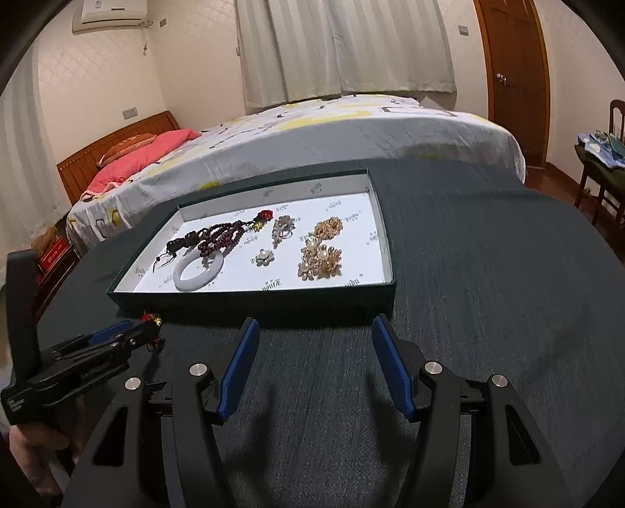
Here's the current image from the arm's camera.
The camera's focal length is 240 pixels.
Relative to the spot at pixel (446, 189), how far back does the spot at pixel (190, 229) sit?
53 mm
For this image, determine the depth of the spot at pixel (491, 325).
141 mm
Is the spot at pixel (141, 127) out past 2900 mm from the camera?
no
what depth is the spot at pixel (212, 346) at
179 mm
How far into the scene is the spot at pixel (187, 276), counting from the camera?
256 mm
